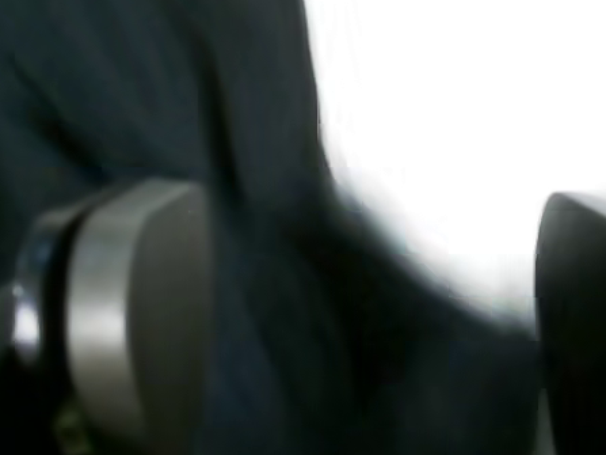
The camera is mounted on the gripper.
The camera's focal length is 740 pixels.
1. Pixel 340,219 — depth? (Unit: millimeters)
About 183 millimeters.
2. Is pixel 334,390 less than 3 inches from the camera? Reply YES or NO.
NO.
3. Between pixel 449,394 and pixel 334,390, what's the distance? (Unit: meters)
About 0.030 meters.
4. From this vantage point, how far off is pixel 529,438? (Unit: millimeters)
About 160 millimeters.
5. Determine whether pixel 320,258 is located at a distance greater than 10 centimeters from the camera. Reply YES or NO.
YES.
